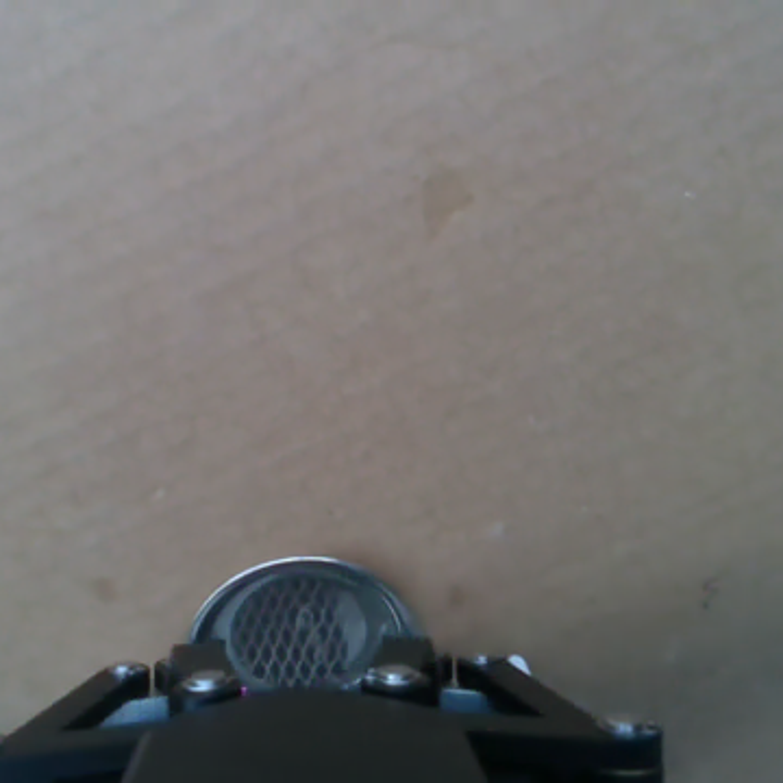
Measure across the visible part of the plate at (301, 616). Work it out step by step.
Actual span ≈ 5.7 cm
Edges: (194, 625), (411, 618)
Span in the image = √((411 - 194)² + (625 - 618)²) = 217 px
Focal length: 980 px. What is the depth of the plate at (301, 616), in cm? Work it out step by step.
Distance = focal length × actual span / span in the image = 980 × 5.7 / 217 = 25.7 cm
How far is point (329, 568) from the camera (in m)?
0.25
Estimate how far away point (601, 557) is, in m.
0.27
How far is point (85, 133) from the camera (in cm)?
20.9
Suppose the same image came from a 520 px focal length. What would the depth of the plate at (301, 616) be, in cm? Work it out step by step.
Distance = focal length × actual span / span in the image = 520 × 5.7 / 217 = 13.7 cm
